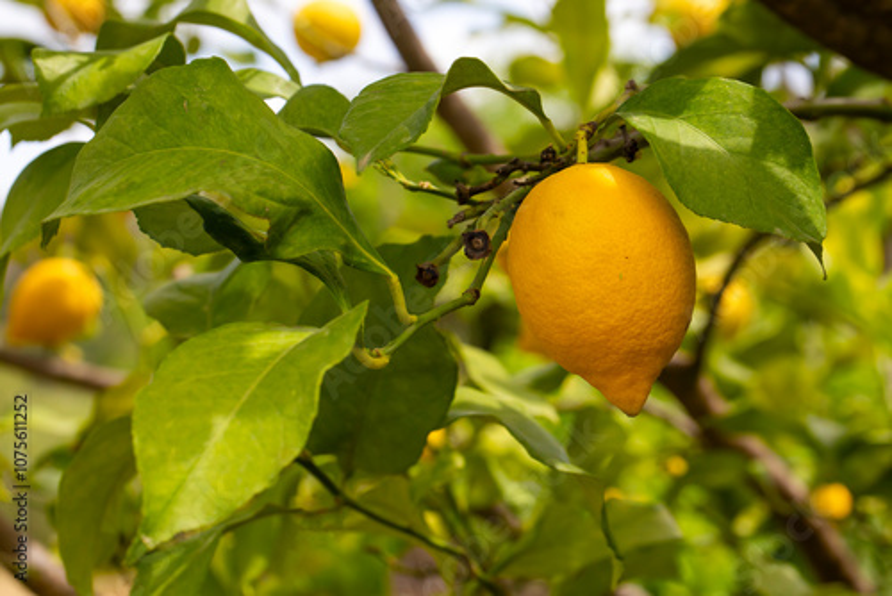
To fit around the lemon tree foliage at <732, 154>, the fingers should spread 4.3 cm.
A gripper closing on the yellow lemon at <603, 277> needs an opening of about 6.1 cm.
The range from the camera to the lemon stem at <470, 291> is 44.6 cm.
